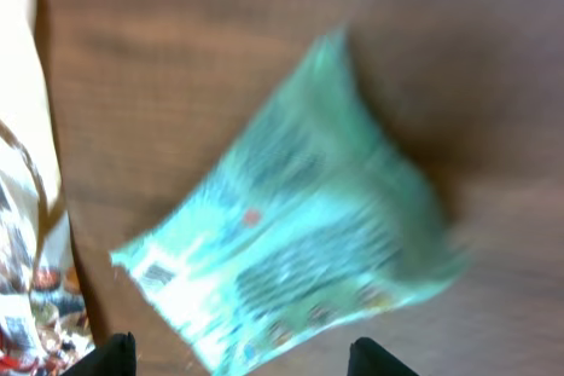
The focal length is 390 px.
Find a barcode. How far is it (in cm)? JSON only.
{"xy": [19, 334], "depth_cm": 20.4}
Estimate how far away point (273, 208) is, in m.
0.117
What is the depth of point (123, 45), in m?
0.152
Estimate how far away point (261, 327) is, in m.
0.139
